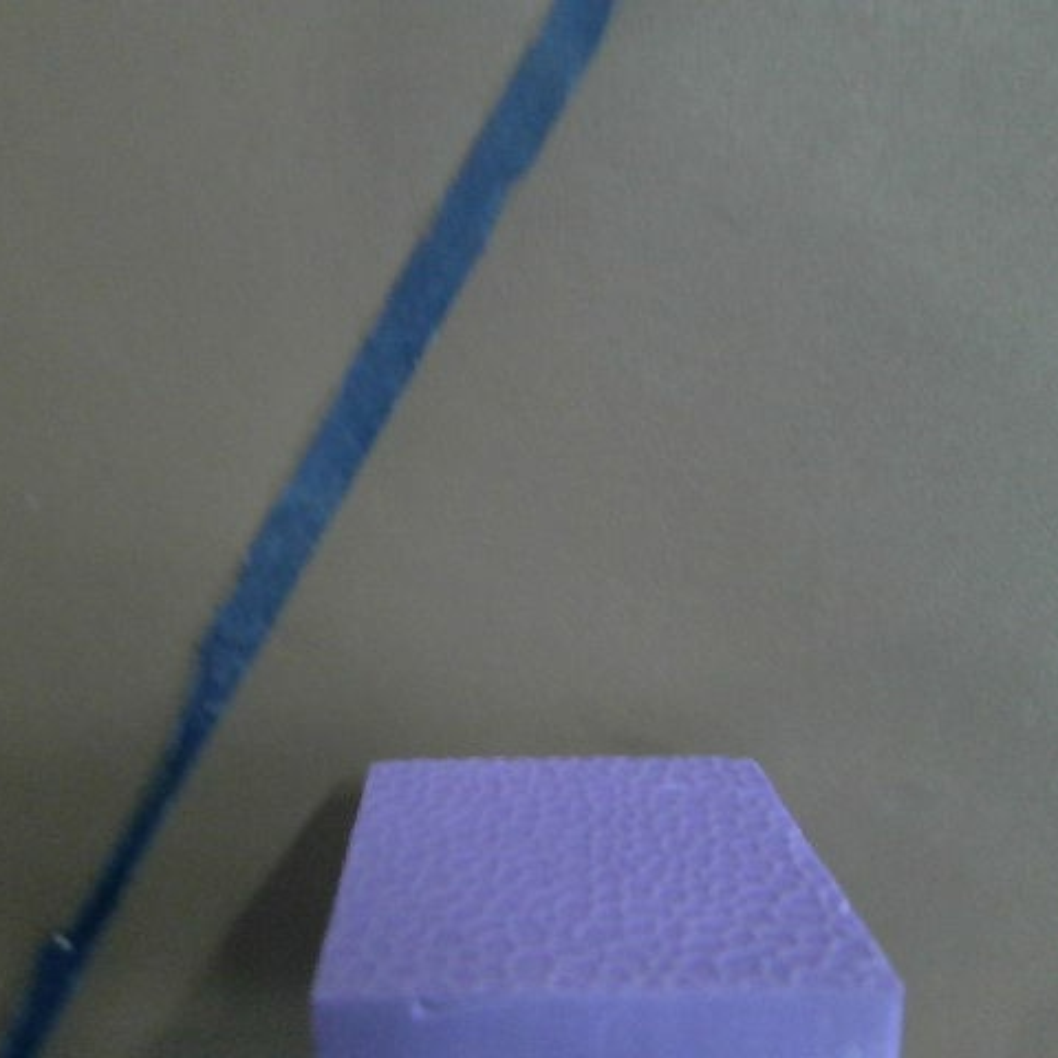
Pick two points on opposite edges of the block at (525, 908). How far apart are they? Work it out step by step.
Actual size ≈ 5.8 cm
Opposite edges: (333, 908), (851, 908)
Size in the image = 851 − 333 = 518 px
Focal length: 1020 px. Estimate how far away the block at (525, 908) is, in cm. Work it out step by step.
Distance from the camera = focal length × actual size ÷ size in the image = 1020 × 5.8 ÷ 518 = 11.4 cm
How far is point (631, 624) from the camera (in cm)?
17.4
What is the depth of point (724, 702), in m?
0.17
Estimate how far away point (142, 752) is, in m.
0.18
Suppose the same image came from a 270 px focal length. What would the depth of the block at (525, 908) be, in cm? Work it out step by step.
Distance from the camera = focal length × actual size ÷ size in the image = 270 × 5.8 ÷ 518 = 3.0 cm
